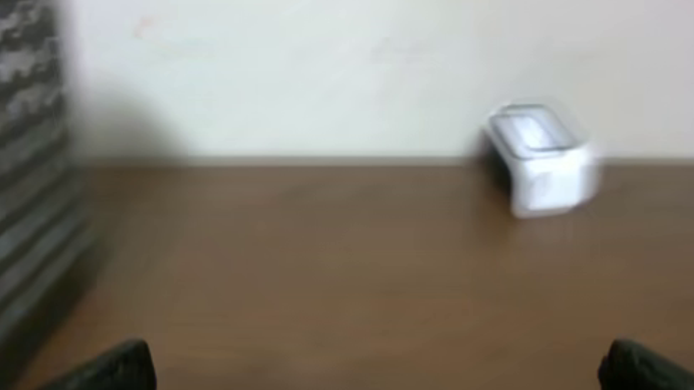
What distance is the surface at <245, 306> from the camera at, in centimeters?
About 37.3 cm

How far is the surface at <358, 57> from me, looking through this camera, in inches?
About 22.2 in

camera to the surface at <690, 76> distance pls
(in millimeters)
About 592 mm

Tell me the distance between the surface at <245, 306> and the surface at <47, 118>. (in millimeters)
About 191 mm

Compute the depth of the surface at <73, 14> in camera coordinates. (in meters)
About 0.530 m

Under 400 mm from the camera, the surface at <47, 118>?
Yes

